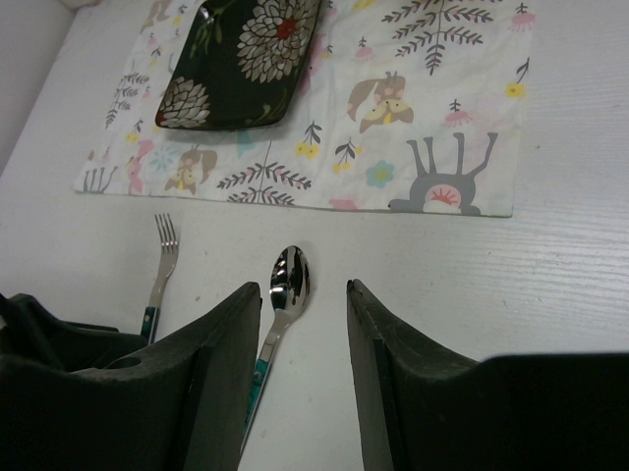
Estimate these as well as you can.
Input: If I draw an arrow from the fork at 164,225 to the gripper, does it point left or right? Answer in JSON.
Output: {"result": "right"}
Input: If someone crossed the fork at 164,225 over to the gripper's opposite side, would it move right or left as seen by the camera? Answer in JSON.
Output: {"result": "right"}
